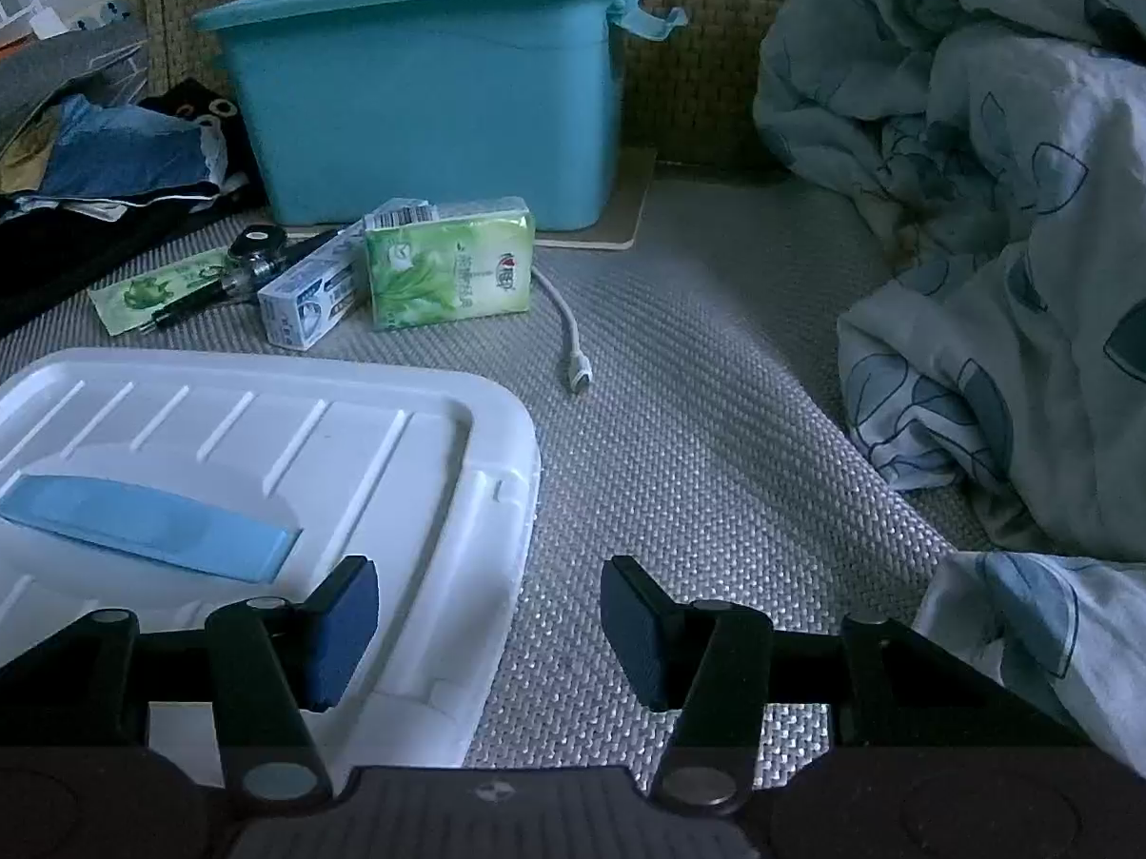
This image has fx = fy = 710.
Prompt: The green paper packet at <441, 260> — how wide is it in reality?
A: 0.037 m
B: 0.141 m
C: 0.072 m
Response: C

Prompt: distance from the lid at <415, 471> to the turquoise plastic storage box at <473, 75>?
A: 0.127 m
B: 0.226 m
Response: B

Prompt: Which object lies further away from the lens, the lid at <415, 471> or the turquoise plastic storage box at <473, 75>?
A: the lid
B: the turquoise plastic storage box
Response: B

